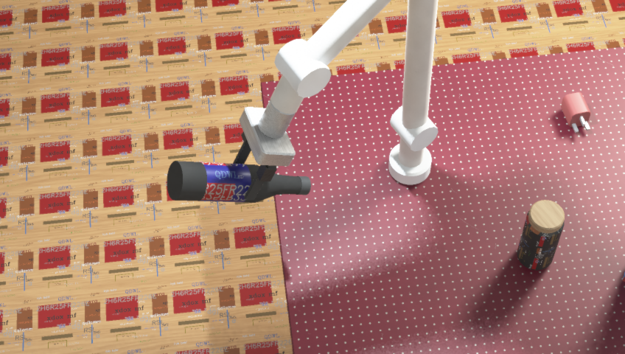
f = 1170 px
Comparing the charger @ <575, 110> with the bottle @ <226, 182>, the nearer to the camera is the bottle.
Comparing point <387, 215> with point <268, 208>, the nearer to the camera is point <387, 215>.
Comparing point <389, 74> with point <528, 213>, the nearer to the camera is point <528, 213>.
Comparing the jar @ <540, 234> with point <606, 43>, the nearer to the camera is the jar @ <540, 234>.
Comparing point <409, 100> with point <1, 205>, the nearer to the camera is point <409, 100>.
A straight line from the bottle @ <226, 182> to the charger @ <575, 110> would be 0.72 m long.
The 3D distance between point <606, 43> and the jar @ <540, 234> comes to 1.38 m.
